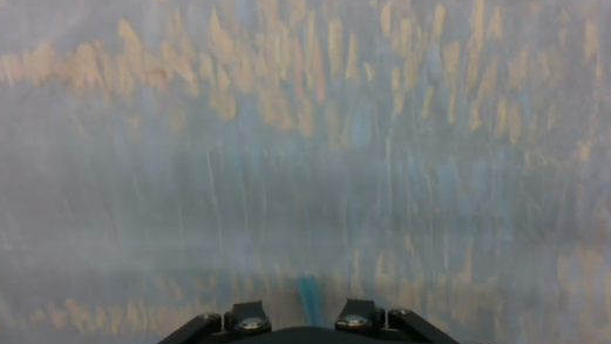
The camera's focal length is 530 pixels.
Operator: In the actual world, pixel (501, 234) is how far from pixel (161, 182)?
Robot: Somewhere around 17 cm.
Operator: Which is closer: pixel (56, 42), pixel (501, 234)?
Robot: It looks like pixel (56, 42) is nearer.
Operator: Which lies at a shorter distance from the camera: pixel (87, 338) or pixel (416, 154)?
Robot: Pixel (416, 154), I think.
